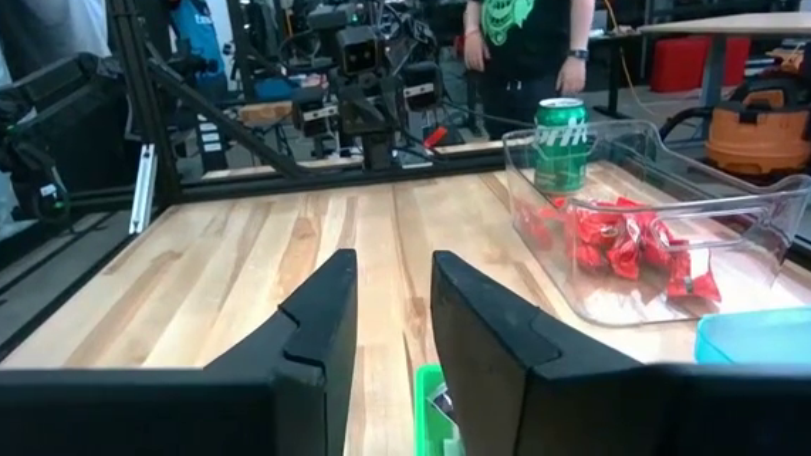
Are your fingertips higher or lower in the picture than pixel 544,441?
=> Higher.
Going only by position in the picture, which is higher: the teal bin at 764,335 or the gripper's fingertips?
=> The gripper's fingertips.
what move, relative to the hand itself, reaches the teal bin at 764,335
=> Right: 21.6 cm; down: 10.8 cm; forward: 11.9 cm.
